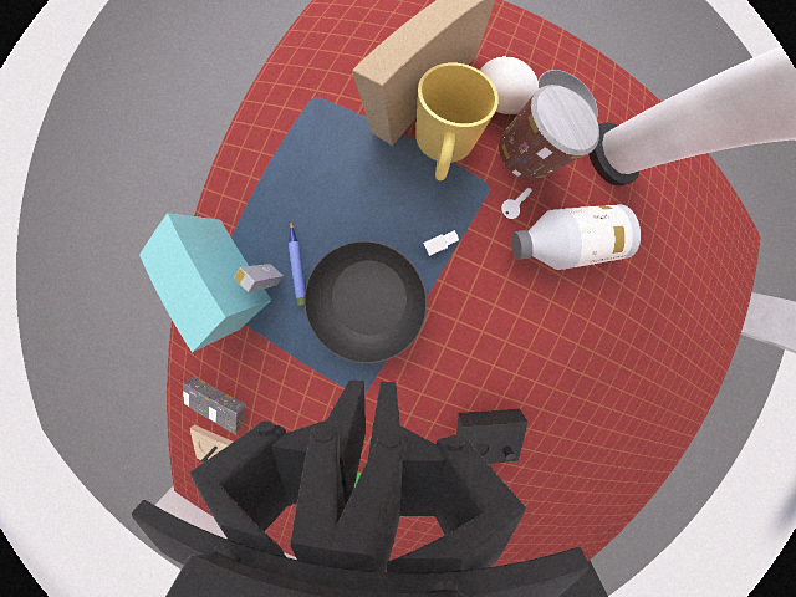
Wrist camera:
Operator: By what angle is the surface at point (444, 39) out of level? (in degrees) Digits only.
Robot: 90
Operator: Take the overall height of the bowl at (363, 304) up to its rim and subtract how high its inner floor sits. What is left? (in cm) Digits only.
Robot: 3.7
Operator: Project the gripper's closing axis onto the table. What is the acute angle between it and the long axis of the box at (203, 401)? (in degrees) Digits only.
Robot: 18
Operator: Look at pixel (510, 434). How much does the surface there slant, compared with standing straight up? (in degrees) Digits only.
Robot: 90
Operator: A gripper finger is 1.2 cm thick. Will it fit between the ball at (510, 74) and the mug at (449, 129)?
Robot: yes
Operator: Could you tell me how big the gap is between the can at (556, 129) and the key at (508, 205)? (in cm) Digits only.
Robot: 1.0
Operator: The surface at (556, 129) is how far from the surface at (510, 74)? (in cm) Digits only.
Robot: 9.4
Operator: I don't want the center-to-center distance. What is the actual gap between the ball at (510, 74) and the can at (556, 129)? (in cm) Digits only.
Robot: 0.5
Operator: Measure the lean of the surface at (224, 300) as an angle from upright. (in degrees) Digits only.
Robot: 1
